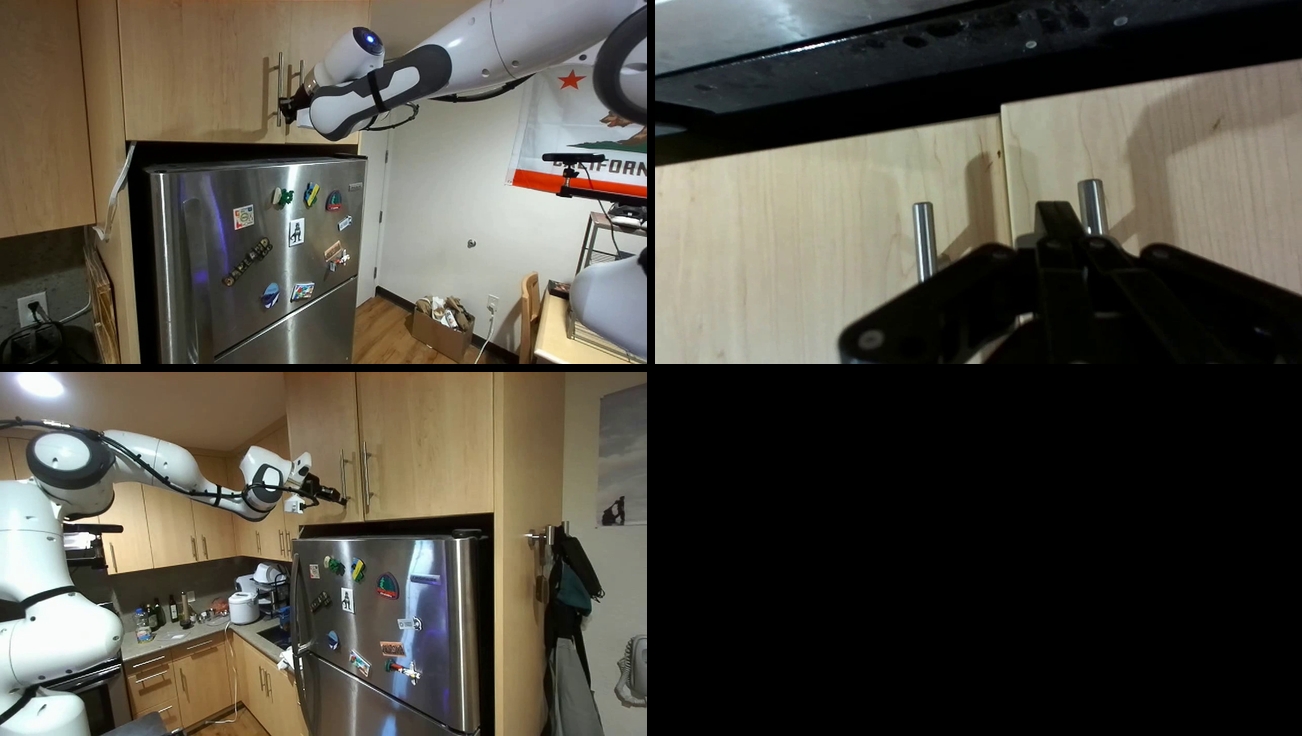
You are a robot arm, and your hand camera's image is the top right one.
(1) Which of the handle at pixel [1092, 205] and the spot at pixel [1035, 56] is at the front, depth-wise?
Solution: The handle at pixel [1092, 205].
(2) Which of the spot at pixel [655, 231] and the spot at pixel [1293, 252] is at the front, depth-wise?
Solution: The spot at pixel [1293, 252].
(3) Which of the spot at pixel [829, 164] and the door at pixel [1219, 205] is at the front, depth-wise?
Solution: The door at pixel [1219, 205].
(4) Which of the spot at pixel [782, 61] and the spot at pixel [1177, 134] is at the front, depth-wise?
Solution: The spot at pixel [1177, 134].
(5) Is the separation between the spot at pixel [1234, 112] and the camera under 440 millimeters? Return a boolean.
Solution: True
